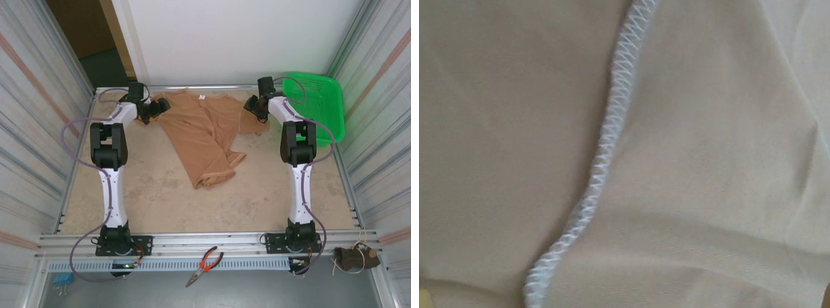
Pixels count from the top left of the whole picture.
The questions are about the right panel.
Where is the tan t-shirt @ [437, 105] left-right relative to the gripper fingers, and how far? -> left 1.7 inches
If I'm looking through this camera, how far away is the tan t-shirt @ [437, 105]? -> 3.9 inches
